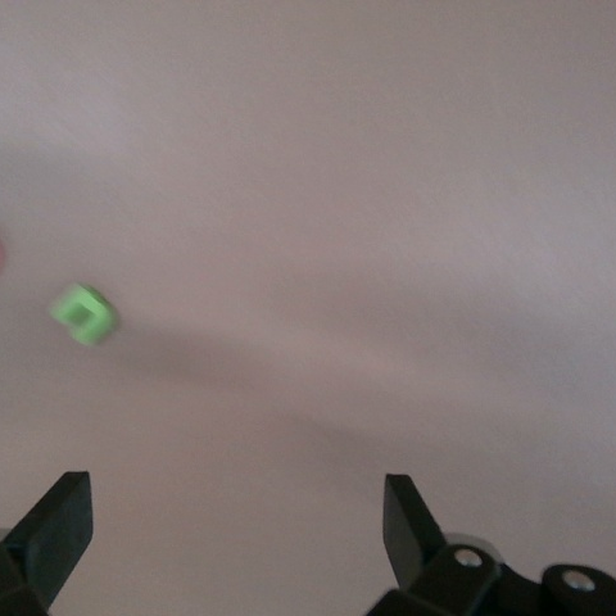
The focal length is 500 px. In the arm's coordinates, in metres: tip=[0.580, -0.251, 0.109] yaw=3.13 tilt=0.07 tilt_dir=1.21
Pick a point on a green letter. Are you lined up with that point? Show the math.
Green letter: at (84, 315)
Going straight down, the gripper lands at: (255, 392)
Gap right in the image ~ -0.091 m
Gap up in the image ~ 0.047 m
Image right, in the arm's axes = (cos(yaw), sin(yaw)) = (cos(3.13), sin(3.13)) = (-1.000, 0.012)
Image up, in the arm's axes = (-sin(yaw), cos(yaw)) = (-0.012, -1.000)
Move = gap right * image right + gap up * image up = -0.091 * (-1.000, 0.012) + 0.047 * (-0.012, -1.000) = (0.090, -0.048) m
Goal = tip + move = (0.580, -0.251) + (0.090, -0.048) = (0.670, -0.299) m
Length of the move = sqrt(0.090**2 + (-0.048)**2) = 0.102 m
Lined up (within 0.02 m)? 0.102 >= 0.02, so no
